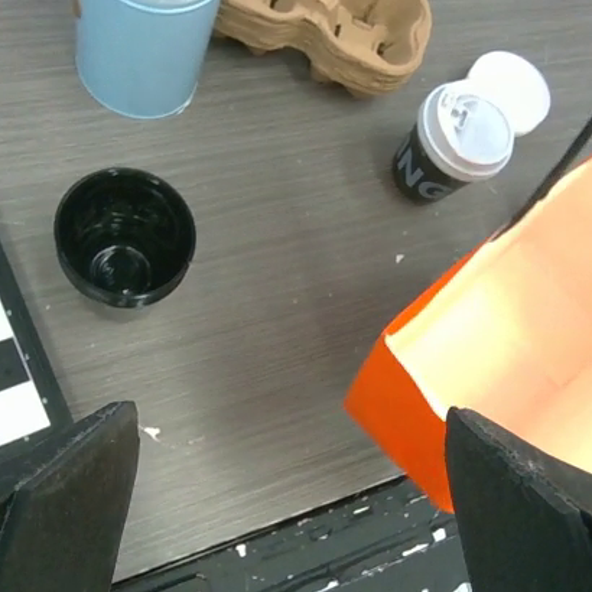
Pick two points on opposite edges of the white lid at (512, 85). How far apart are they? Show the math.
True size ≈ 9.0 cm
Edges: (485, 55), (543, 119)
Apparent size = √((543 − 485)² + (119 − 55)²) = 86 px
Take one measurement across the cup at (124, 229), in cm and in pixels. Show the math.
True size ≈ 9.4 cm
Edges: (124, 168), (124, 308)
Apparent size = 308 − 168 = 140 px
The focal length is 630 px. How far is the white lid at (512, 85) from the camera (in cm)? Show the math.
Depth = focal length × true size / apparent size = 630 × 9.0 / 86 = 65.9 cm
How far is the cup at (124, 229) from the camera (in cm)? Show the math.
Depth = focal length × true size / apparent size = 630 × 9.4 / 140 = 42.3 cm
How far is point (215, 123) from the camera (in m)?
0.57
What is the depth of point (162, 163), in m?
0.54
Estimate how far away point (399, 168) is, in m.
0.59
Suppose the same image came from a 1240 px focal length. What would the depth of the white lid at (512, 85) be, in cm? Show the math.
Depth = focal length × true size / apparent size = 1240 × 9.0 / 86 = 129.8 cm
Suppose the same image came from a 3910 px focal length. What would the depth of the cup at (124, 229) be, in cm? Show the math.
Depth = focal length × true size / apparent size = 3910 × 9.4 / 140 = 262.5 cm
